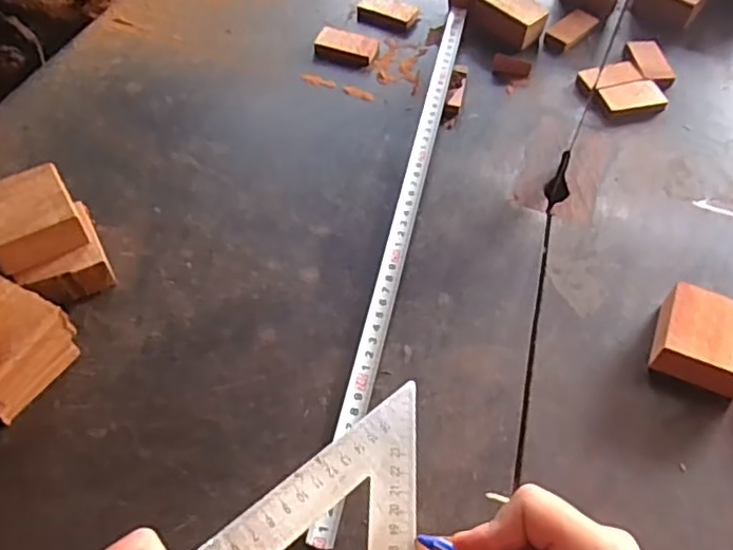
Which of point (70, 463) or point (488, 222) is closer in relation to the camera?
point (70, 463)

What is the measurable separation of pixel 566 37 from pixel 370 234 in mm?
305

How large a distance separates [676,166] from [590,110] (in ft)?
0.287

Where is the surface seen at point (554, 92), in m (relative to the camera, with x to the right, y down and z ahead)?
(0.168, -0.164, 0.575)

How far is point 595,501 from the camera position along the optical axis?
36.9cm

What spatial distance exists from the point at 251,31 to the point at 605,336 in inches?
16.67

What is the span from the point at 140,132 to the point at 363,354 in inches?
10.71

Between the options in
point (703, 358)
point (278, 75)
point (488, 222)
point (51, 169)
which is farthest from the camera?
point (278, 75)

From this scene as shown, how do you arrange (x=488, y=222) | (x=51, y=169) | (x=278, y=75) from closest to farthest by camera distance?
1. (x=51, y=169)
2. (x=488, y=222)
3. (x=278, y=75)

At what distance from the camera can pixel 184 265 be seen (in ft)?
1.496

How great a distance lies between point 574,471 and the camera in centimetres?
37.9

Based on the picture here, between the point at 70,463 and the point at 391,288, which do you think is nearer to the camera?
the point at 70,463

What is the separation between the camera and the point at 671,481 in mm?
377

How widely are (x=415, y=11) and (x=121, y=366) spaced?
43.3 cm

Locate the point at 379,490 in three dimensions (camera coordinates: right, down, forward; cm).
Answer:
(0.7, 11.2, 33.8)

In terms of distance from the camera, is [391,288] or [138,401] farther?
[391,288]

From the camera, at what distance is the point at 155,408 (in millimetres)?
397

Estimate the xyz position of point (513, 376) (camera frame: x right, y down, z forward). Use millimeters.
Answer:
(94, 65, 415)

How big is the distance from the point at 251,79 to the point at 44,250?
0.805 ft

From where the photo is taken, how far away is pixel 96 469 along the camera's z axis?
0.374m

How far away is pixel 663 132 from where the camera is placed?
1.812 ft

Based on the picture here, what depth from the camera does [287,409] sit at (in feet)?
1.307

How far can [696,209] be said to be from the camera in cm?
50.1
